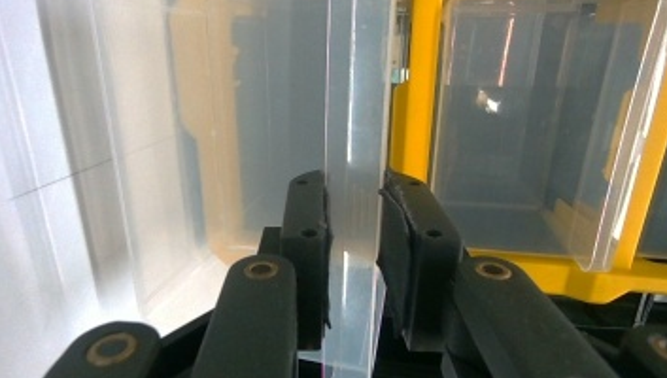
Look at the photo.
I'm wondering how far the surface at (416, 103) is from the surface at (405, 239). In cm, please. A rough figure will do. Digits only. Answer: 11
What is the depth value of the surface at (186, 250) in cm? A rough figure will do. Digits only. Answer: 21
depth from camera for the surface at (129, 220)
In cm, please. A rough figure will do. Digits only. Answer: 16
Estimate the distance between the camera and the surface at (405, 239). In cm, please. A rough figure will do. Digits only. Answer: 9
In the actual world, the surface at (171, 240) is how far from the surface at (607, 186) in cm? A rough figure will do. Digits only. Answer: 20
How much is the distance from the surface at (201, 214) to the surface at (129, 220) in cm? A rough figure will do. Digits only. Answer: 6
Could you estimate how far the surface at (607, 186) is from the camera in cm? A rough figure will do. Digits only. Answer: 18
